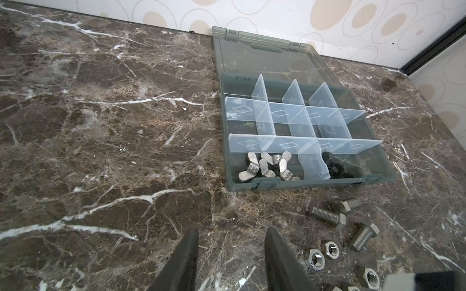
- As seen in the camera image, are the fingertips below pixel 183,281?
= no
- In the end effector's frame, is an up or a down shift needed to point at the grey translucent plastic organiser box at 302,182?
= down
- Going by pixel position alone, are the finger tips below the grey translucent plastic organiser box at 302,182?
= yes
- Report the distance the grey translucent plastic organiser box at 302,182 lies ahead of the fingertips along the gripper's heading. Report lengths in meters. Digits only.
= 0.124
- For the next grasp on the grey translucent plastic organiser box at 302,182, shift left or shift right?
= right
